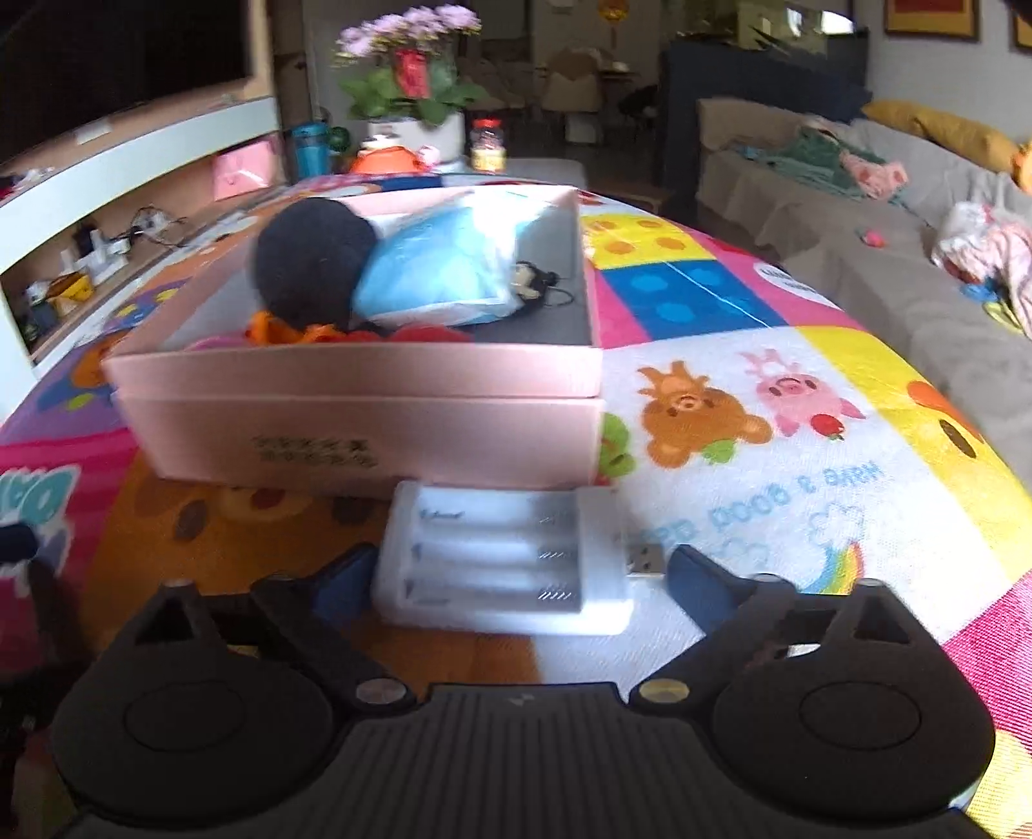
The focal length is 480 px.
Input: How wide should I open the fingers to get around the white battery charger (cm)? Return JSON.
Output: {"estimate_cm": 6.5}
Input: So how far away from us is the white battery charger in this picture (cm)? Return JSON.
Output: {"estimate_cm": 12.6}
Input: Checking: how far is the white battery charger located at x=504, y=562 from the box located at x=362, y=426 (cm)? Return JSON.
Output: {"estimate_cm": 6.7}
